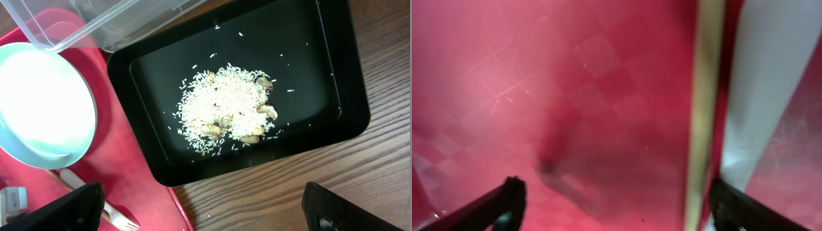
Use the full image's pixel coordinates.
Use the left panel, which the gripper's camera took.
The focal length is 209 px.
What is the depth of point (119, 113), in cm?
30.2
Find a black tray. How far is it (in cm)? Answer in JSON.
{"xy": [320, 128], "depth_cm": 27.2}
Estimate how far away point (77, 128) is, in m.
0.311
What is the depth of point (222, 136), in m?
0.291
